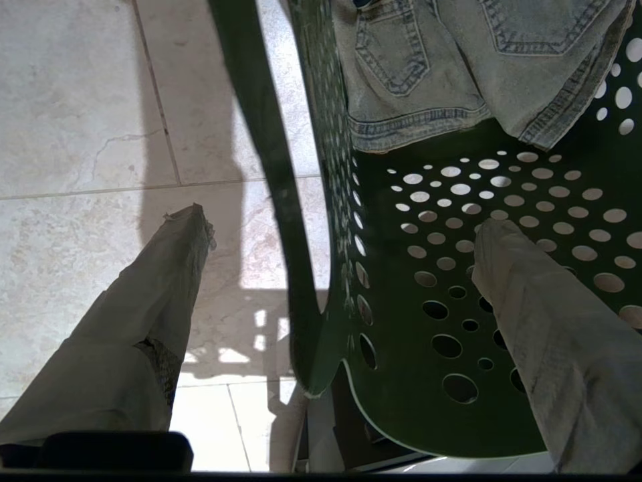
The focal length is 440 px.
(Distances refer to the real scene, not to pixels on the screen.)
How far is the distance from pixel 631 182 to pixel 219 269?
417 mm

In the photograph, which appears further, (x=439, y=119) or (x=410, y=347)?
(x=439, y=119)

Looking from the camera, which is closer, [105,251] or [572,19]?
[572,19]

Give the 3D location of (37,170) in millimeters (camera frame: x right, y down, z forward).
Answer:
(-300, -75, 446)

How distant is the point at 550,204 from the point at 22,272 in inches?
22.86

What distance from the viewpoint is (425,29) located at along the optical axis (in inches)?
13.25

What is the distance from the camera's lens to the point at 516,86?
0.36 metres

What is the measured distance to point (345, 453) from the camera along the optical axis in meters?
0.39

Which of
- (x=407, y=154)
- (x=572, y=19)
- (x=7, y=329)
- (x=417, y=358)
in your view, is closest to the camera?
(x=417, y=358)

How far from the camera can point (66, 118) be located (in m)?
0.42

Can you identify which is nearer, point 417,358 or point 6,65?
point 417,358

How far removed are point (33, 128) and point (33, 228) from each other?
12.5 cm

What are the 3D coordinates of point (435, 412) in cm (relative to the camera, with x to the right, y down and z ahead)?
(6.1, 9.2, 23.4)

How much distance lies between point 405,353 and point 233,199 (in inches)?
11.19

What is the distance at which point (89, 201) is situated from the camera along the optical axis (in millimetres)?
469

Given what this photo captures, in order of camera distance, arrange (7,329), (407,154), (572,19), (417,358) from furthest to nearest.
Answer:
(7,329) → (407,154) → (572,19) → (417,358)

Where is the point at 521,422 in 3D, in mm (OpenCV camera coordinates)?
(95, 86, 208)

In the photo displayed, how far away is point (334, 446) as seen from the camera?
1.337 ft

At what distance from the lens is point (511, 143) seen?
42.2cm

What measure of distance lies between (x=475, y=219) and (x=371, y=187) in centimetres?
9.2

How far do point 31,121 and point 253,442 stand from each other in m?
0.58

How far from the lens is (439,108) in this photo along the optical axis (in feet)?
1.30

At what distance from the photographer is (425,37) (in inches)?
13.40
